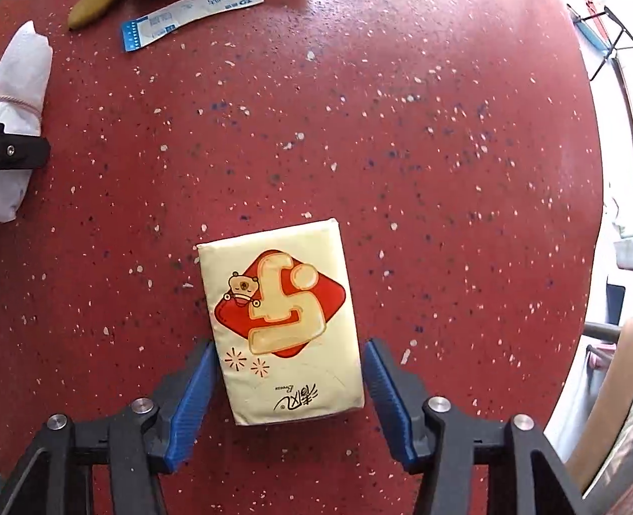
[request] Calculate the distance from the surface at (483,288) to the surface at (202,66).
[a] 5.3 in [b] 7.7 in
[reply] b
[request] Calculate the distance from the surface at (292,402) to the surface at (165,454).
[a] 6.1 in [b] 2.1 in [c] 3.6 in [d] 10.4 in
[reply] b
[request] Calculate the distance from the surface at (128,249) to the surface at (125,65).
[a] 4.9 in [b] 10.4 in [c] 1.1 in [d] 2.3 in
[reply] a
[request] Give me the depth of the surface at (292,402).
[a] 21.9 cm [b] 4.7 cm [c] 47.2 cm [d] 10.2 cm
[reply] d
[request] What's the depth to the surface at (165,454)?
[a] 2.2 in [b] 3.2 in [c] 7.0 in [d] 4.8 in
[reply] a
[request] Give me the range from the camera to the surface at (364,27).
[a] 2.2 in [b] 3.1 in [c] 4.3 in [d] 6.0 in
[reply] d
